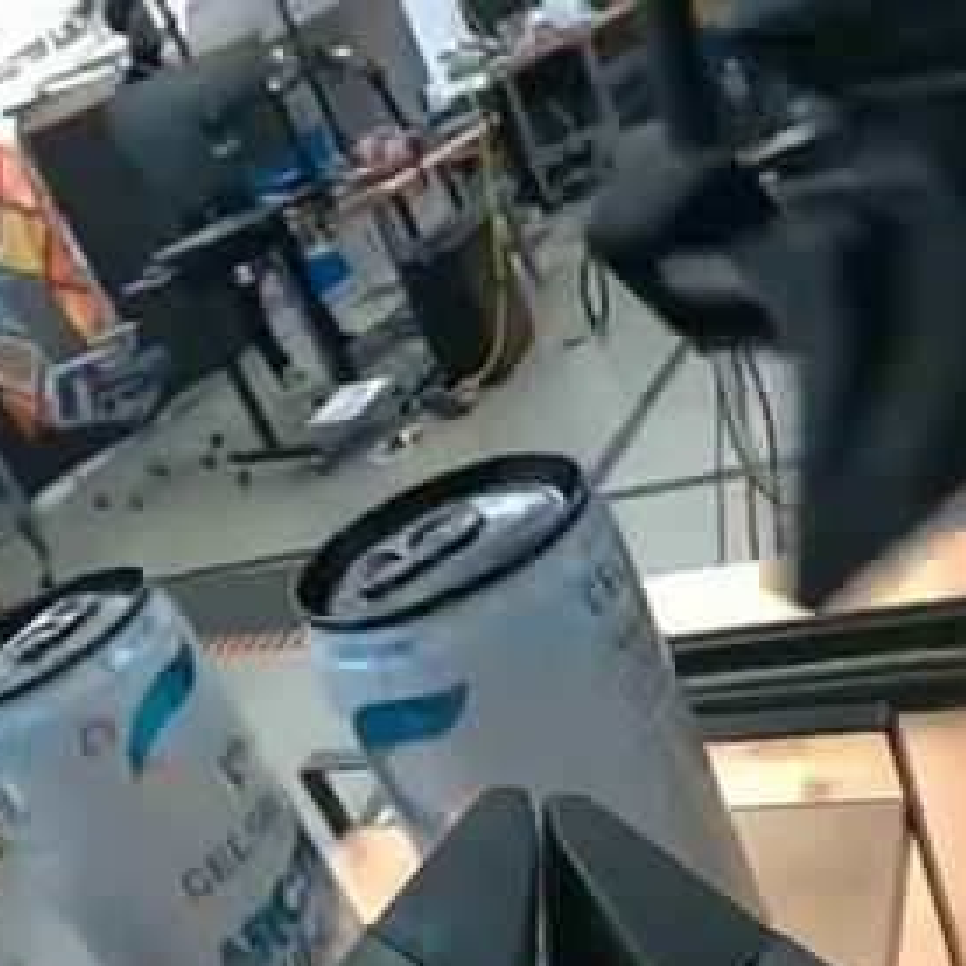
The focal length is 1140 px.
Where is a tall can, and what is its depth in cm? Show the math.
Location: (92, 733)
Opposite edges: (31, 886), (257, 752)
Apparent size = √((257 − 31)² + (886 − 752)²) = 263 px
Actual size ≈ 5.4 cm
Depth = focal length × actual size / apparent size = 1140 × 5.4 / 263 = 23.4 cm
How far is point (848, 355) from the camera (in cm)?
23.8
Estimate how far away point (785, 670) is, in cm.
63.9
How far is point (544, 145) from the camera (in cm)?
497.8
